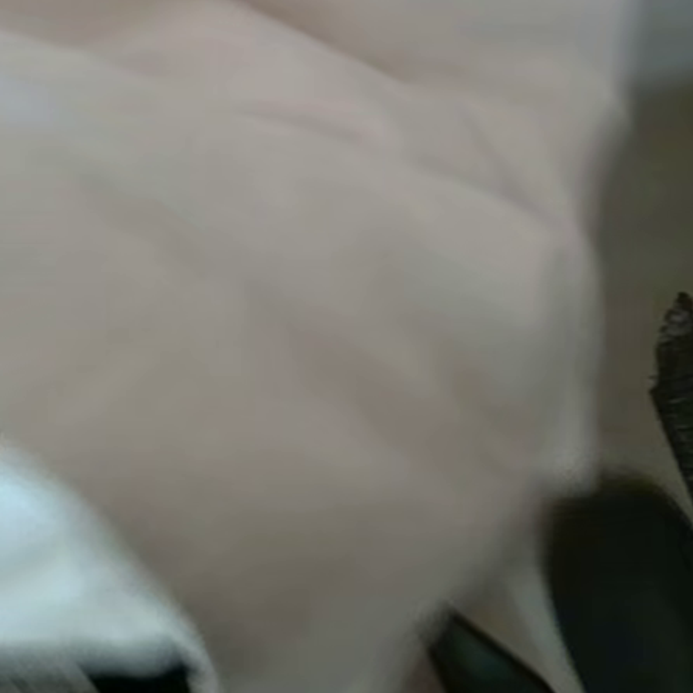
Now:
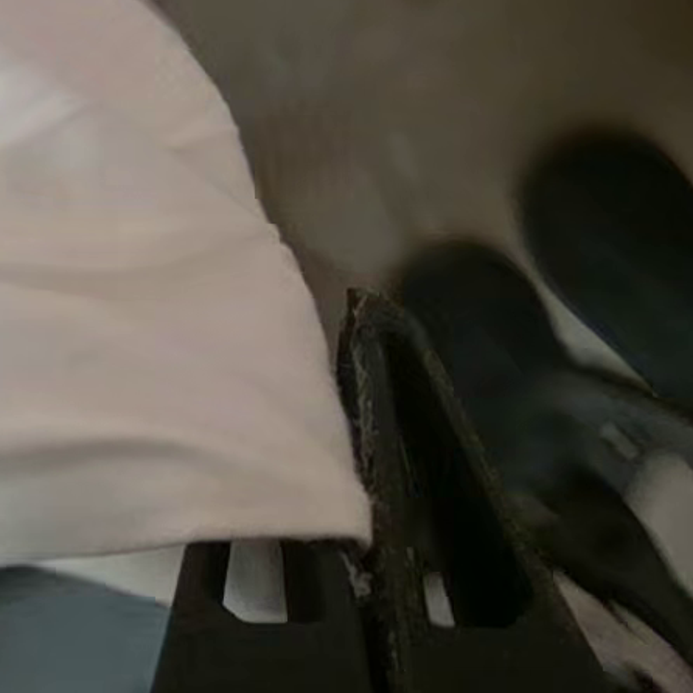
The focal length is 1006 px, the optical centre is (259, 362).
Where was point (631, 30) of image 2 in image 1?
out of view
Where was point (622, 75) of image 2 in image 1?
out of view
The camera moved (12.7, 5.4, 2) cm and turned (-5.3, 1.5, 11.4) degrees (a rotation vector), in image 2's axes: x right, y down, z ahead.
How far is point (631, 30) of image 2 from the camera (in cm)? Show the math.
In image 1: out of view, so can't triangulate
Estimated depth ≈ 74.8 cm
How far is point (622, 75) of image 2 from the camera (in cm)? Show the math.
In image 1: out of view, so can't triangulate
Estimated depth ≈ 75.5 cm
